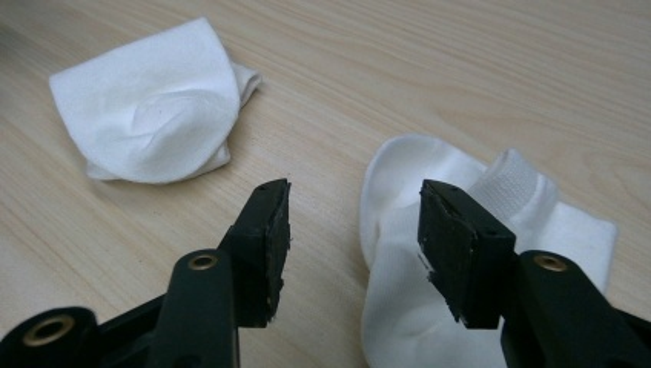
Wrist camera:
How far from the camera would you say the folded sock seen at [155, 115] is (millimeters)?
152 mm
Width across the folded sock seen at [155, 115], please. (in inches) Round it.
4 in
